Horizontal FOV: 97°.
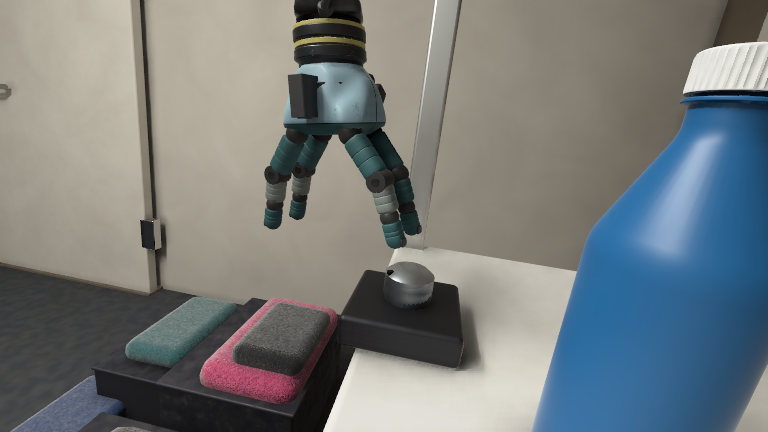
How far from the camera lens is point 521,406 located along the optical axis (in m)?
0.236

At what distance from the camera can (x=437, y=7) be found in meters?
0.437

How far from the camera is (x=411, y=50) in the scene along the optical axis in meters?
1.418

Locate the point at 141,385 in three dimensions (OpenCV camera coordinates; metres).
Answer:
(-0.774, 0.541, 1.081)

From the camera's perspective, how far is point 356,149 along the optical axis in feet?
0.866

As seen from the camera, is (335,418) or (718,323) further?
(335,418)

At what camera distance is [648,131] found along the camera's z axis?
4.424 feet

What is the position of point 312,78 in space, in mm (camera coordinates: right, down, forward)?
(-54, -103, 255)

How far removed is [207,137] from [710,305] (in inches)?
73.71

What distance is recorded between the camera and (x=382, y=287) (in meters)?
0.323

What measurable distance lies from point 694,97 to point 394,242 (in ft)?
0.630

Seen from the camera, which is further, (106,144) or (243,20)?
(106,144)

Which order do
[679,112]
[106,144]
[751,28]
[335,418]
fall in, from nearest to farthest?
[335,418] < [751,28] < [679,112] < [106,144]

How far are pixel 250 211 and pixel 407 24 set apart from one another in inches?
44.72

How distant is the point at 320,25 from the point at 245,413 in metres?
1.005

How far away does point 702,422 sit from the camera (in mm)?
130

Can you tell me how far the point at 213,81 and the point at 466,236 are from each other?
138.6 centimetres

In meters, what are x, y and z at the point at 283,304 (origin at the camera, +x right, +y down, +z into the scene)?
(-0.355, 0.312, 1.196)

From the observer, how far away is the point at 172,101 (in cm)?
164.5

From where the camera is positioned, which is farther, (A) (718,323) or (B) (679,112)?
(B) (679,112)

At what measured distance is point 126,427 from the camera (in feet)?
2.656

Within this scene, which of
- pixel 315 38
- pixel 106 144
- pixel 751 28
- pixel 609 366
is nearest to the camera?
pixel 609 366

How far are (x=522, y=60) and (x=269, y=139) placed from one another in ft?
3.802
